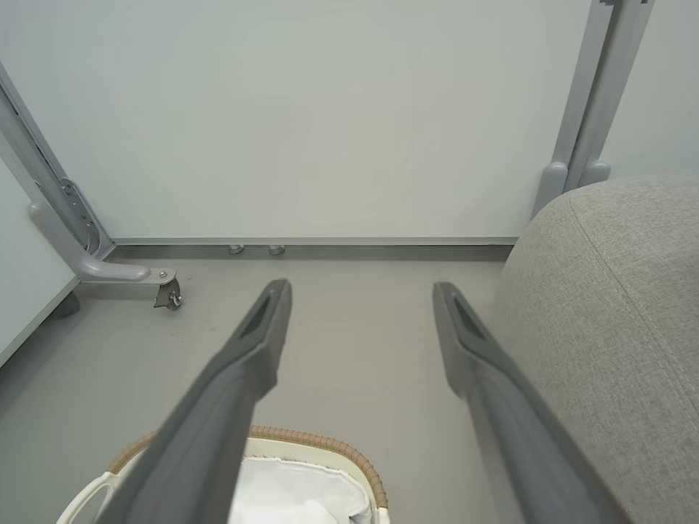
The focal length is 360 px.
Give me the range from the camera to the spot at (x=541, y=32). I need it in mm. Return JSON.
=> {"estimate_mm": 577}
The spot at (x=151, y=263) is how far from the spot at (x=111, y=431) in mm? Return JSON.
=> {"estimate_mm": 572}
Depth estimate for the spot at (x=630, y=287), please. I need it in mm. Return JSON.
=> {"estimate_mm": 279}
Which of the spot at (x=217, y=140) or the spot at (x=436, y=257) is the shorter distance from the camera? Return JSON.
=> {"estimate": "spot at (x=217, y=140)"}
